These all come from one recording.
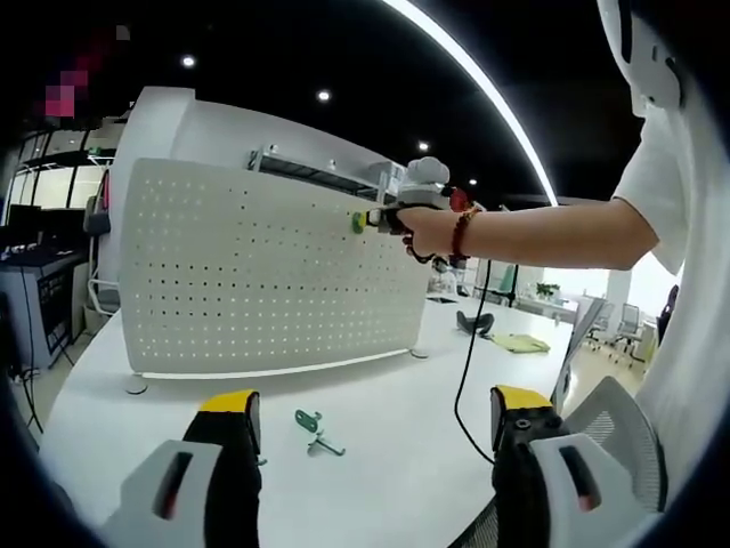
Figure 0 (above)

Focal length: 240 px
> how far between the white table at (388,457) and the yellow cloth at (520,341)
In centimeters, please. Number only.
81.7
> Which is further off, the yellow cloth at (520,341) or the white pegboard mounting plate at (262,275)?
yellow cloth
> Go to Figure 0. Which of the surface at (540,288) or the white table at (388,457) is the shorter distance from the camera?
white table at (388,457)
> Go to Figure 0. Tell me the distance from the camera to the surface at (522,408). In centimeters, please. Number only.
7.7
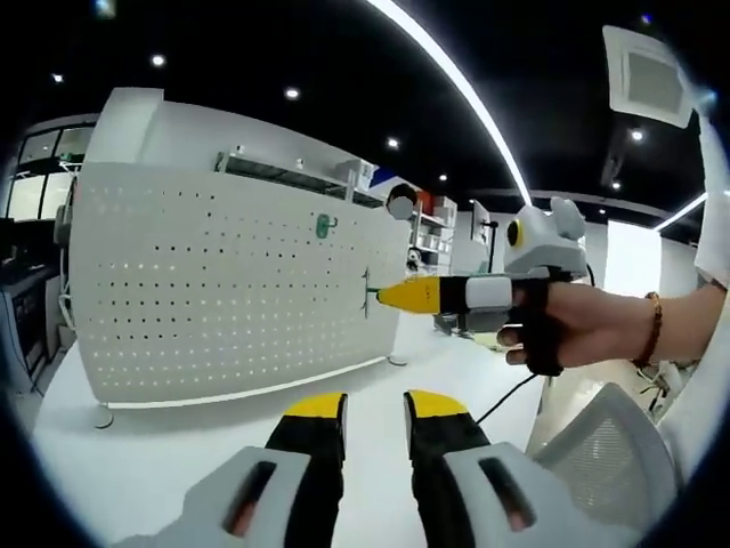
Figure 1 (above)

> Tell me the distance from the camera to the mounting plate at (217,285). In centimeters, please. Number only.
31.2
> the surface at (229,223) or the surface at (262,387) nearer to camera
surface at (229,223)
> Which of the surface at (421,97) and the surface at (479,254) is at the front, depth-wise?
surface at (421,97)
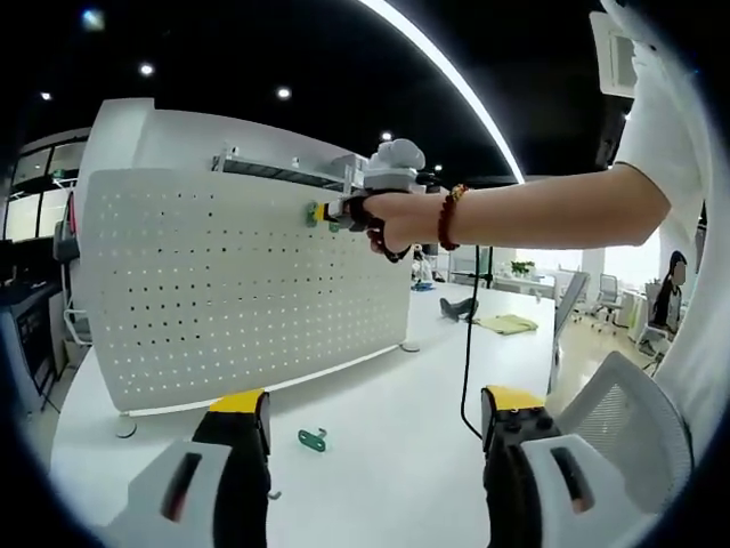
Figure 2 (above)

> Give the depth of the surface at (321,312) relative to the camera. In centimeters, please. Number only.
46.1
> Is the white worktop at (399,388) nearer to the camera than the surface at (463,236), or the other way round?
surface at (463,236)
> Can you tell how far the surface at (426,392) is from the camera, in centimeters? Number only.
43.3
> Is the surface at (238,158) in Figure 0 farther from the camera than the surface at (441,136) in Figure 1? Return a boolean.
False
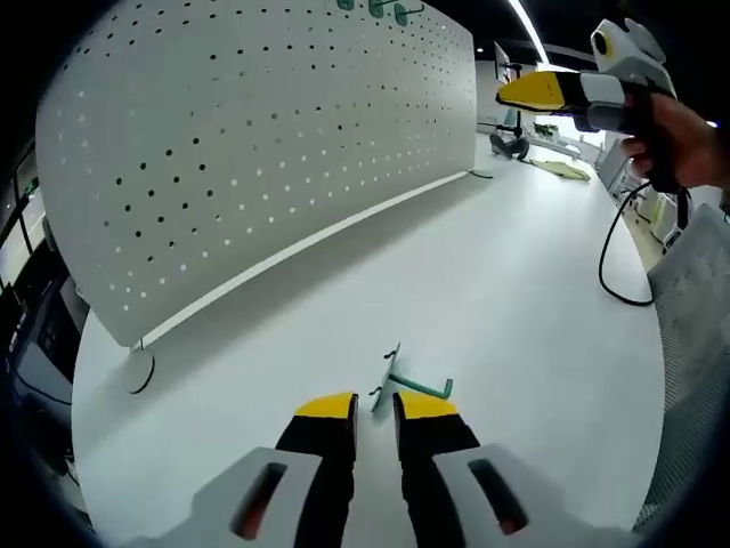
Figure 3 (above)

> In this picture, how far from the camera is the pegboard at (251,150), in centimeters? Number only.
18.1
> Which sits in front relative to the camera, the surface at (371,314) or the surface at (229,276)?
surface at (371,314)
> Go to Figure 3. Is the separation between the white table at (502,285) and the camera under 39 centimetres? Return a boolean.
True
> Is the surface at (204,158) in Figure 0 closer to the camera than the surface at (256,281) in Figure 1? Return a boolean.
False
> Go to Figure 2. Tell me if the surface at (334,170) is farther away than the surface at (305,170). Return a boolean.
True
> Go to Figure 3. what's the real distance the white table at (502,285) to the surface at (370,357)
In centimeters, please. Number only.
13.8
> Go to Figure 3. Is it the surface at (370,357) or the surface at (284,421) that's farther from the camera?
surface at (370,357)
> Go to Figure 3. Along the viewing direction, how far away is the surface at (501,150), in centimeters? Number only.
69.1
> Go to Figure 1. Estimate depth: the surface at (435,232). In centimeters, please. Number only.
487.9
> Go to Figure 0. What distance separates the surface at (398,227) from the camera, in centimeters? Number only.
38.1
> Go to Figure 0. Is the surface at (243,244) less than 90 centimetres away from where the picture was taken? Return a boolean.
True
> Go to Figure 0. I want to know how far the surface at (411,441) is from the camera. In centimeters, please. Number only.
30.5
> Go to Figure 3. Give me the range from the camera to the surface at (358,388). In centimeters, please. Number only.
14.0
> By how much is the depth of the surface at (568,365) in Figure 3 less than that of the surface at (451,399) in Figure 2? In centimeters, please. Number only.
27.9
